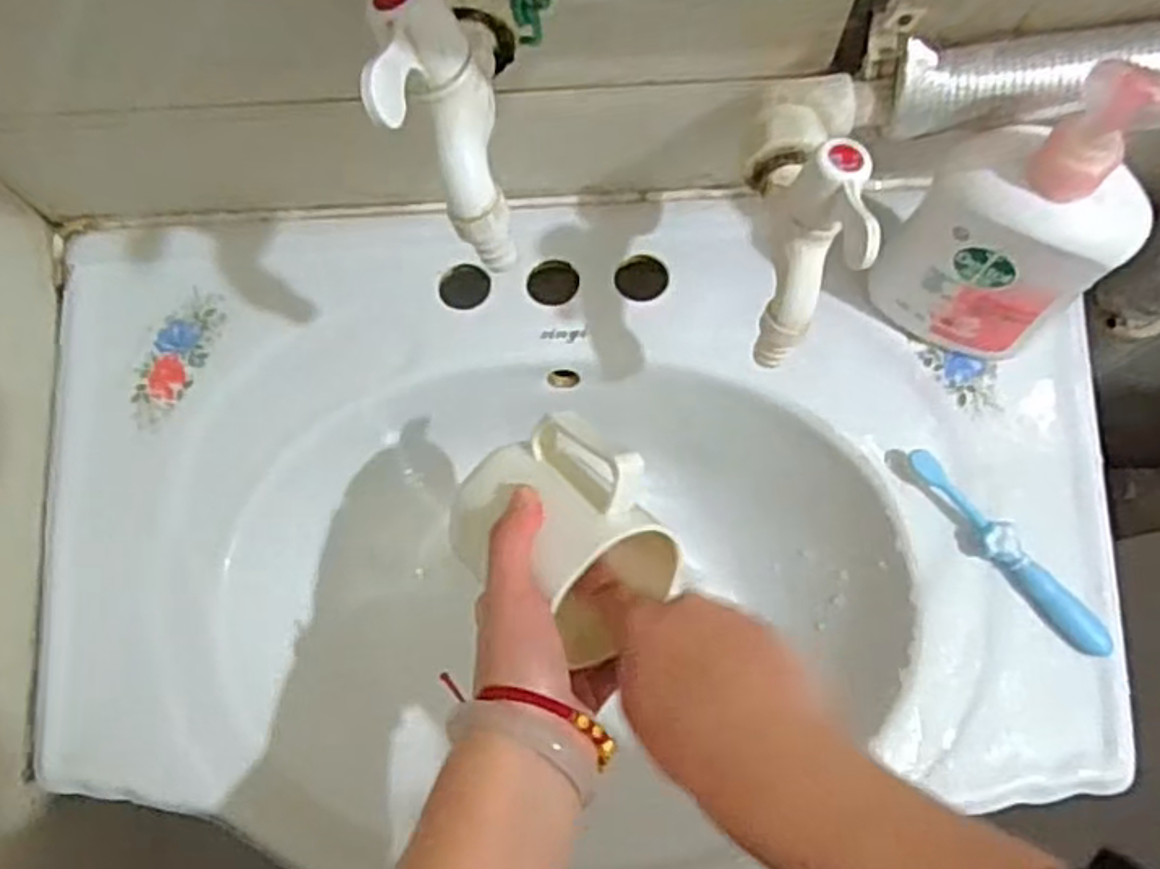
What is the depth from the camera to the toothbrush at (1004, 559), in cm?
49.9
